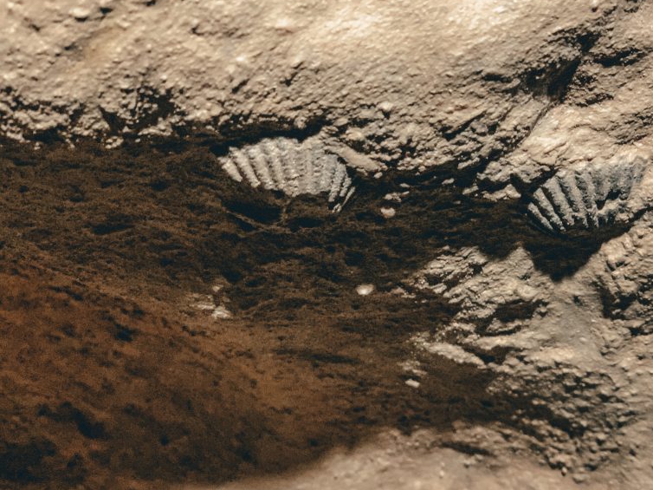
From this vantage point, how far off is the gray fossil shell at (290, 169) (centimetres)?
42.8

How far from the camera would you say pixel (321, 244) is (centimetres)?
46.3

Is the camera closer to pixel (374, 67) than to pixel (546, 437)?
yes

Let me know the depth of pixel (646, 314). I need it in centimetres.
48.4

Estimate, in the real 3D scene, the distance from pixel (374, 67) to the gray fossil shell at (290, 169). I need it in centimetres.
4.3

Calculate the distance from pixel (546, 437) to pixel (321, 244). I need it in centimetres.
13.0

